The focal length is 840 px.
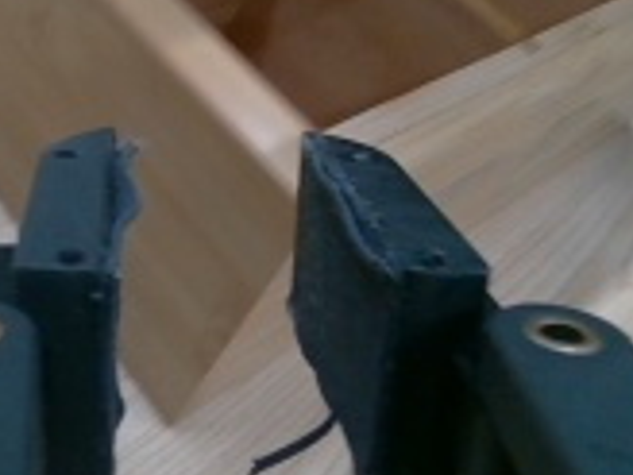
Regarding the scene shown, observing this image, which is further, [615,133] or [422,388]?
[615,133]

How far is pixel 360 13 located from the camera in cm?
21.1

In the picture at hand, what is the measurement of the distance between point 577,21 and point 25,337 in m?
0.16

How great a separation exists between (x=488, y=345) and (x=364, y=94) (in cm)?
15.0

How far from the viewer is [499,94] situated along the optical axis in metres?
0.17

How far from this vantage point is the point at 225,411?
0.19m

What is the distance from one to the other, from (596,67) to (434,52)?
41 mm

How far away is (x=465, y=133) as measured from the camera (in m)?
0.17

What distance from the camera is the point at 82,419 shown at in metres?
0.08

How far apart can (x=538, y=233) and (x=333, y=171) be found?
7.39 inches

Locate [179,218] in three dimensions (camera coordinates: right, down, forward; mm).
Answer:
(-25, -3, 149)

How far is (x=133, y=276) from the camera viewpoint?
166 mm

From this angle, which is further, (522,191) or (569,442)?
(522,191)

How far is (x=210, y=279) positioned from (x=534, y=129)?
4.00 inches

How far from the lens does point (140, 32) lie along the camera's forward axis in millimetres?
138

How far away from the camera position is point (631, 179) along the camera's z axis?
312 mm

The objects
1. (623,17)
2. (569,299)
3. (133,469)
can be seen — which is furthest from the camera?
(569,299)

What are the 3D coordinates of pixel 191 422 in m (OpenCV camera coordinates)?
(-0.027, 0.040, 0.181)

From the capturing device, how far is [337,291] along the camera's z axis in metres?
0.09

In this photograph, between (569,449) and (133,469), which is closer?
(569,449)

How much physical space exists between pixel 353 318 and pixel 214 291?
67 mm

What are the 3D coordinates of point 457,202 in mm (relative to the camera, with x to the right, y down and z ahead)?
(33, -9, 218)

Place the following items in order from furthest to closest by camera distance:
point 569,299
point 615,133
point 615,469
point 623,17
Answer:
point 615,133, point 569,299, point 623,17, point 615,469
